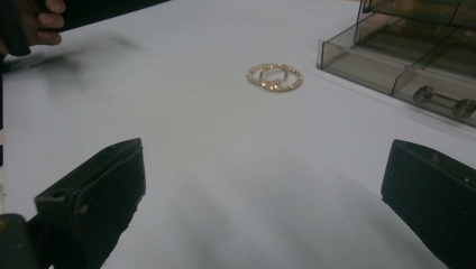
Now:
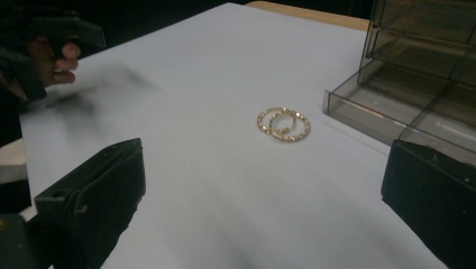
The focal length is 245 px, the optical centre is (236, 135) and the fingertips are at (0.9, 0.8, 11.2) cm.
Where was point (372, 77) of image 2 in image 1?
[368, 37]
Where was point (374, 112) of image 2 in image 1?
[370, 55]
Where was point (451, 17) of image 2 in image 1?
out of view
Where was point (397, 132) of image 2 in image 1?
[395, 76]
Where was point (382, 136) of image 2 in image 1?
[378, 86]
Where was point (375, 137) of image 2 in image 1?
[371, 87]
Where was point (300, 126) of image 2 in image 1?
[292, 78]
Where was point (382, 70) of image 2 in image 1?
[379, 30]
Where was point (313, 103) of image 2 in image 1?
[306, 60]
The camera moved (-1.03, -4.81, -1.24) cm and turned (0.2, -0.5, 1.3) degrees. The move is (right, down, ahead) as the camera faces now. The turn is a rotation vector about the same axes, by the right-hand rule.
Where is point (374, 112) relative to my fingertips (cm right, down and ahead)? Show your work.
Match in image 1: (370, 55)
Lens distortion: small
Corrected for the turn = (370, 55) rotated by (-0.2, 0.5, -1.3) degrees = (371, 53)
Parallax in y = 53 − 112 = -59 px
Pixels from centre = 53 − 135 = -82 px
Depth = (focal length × move down − pixels from centre × move ahead) ÷ parallax = (245 × (-4.81) − (-82) × (-1.24)) ÷ (-59) = (-1178.45 − 101.68) ÷ (-59) = -1280.13 ÷ (-59) = 21.7 cm
Right of the camera = (x − centre x) × depth ÷ focal length = (374 − 236) × 21.7 ÷ 245 = 12.2 cm
Down from the camera = (y − centre y) × depth ÷ focal length = (112 − 135) × 21.7 ÷ 245 = -2.0 cm
Offset = (right, down, depth) − fingertips = (12.2, -2.0, 21.7) − (0.9, 0.8, 11.2) = (11.3, -2.8, 10.5) cm
If I closed now, would that point be between the fingertips? no
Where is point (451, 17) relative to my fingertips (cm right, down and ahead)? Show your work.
Match in image 1: out of view, so can't triangulate
Estimated depth ≈ 20.0 cm
Right of the camera ≈ 17.7 cm
Down from the camera ≈ -9.7 cm
Offset = (right, down, depth) − fingertips = (17.7, -9.7, 20.0) − (0.9, 0.8, 11.2) = (16.8, -10.5, 8.8) cm
If I closed now, would that point be between the fingertips? no
